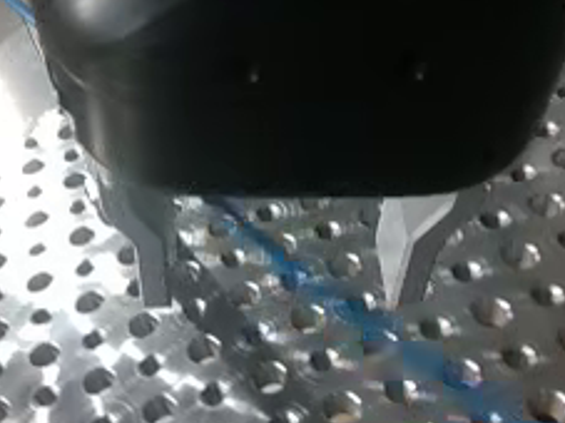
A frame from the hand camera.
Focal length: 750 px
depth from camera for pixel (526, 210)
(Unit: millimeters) 211 mm
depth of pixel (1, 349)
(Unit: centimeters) 20.4 cm
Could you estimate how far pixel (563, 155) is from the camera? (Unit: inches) 8.8 in
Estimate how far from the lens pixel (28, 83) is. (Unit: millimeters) 299 mm
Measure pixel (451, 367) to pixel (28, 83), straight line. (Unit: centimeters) 20.4 cm
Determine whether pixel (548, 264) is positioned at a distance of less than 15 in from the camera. Yes
